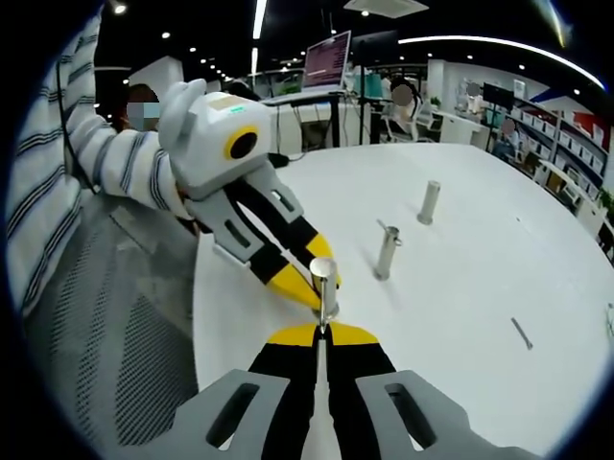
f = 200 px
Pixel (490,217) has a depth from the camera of 28.6 cm.
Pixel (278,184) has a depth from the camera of 17.2 cm.
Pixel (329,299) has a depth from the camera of 15.6 cm.
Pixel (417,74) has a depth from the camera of 364.1 cm.
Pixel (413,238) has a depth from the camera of 25.6 cm.
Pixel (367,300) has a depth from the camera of 19.0 cm.
